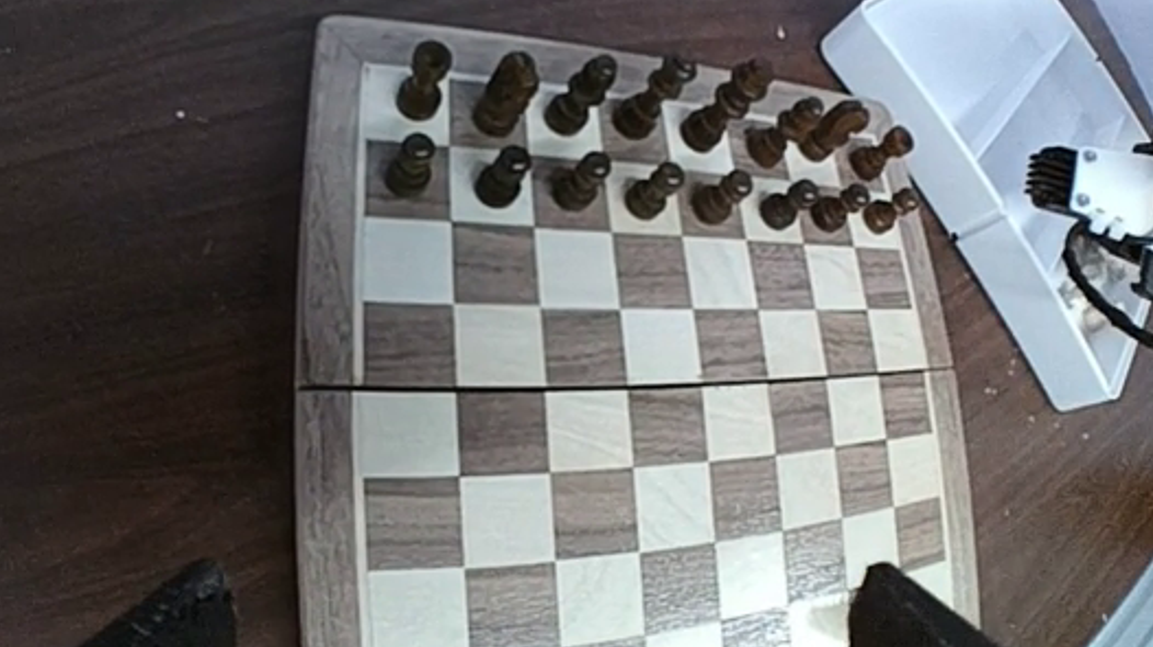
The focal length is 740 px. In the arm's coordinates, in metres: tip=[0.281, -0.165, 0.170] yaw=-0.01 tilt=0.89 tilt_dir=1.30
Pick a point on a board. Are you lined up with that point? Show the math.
Board: at (617, 450)
Spot straight below the gripper: (409, 572)
Error right in the picture ≈ 0.071 m
Error up in the picture ≈ 0.043 m
Picture right, in the arm's axes = (cos(yaw), sin(yaw)) = (cos(-0.01), sin(-0.01)) = (1.000, -0.010)
Picture up, in the arm's axes = (-sin(yaw), cos(yaw)) = (0.010, 1.000)
Move = error right * picture right + error up * picture up = 0.071 * (1.000, -0.010) + 0.043 * (0.010, 1.000) = (0.071, 0.042) m
New position = tip + move = (0.281, -0.165) + (0.071, 0.042) = (0.352, -0.123) m
Distance to move = sqrt(0.071^2 + 0.042^2) = 0.082 m
Lined up (within 0.02 m)? 0.082 >= 0.02, so no
